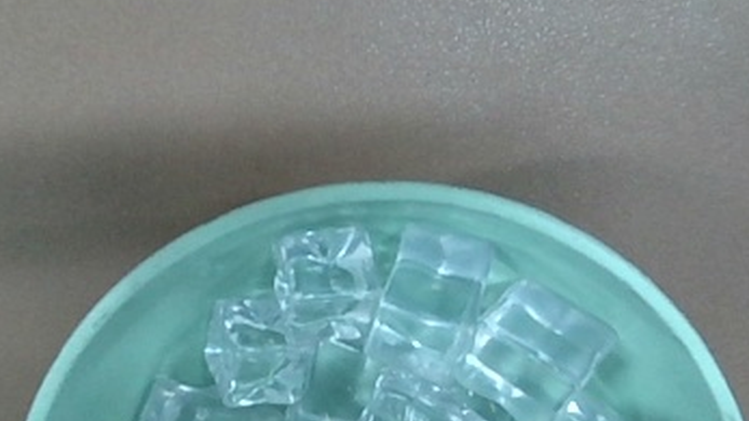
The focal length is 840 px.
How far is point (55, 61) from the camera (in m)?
0.18
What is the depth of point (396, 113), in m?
0.19
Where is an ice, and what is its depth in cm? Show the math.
Pixel: (538, 348)
Edges: (482, 317), (579, 386)
Size in the image = √((579 - 482)² + (386 - 317)²) = 119 px
Actual size ≈ 2.4 cm
Distance = focal length × actual size / size in the image = 840 × 2.4 / 119 = 16.9 cm
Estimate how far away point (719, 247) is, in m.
0.19
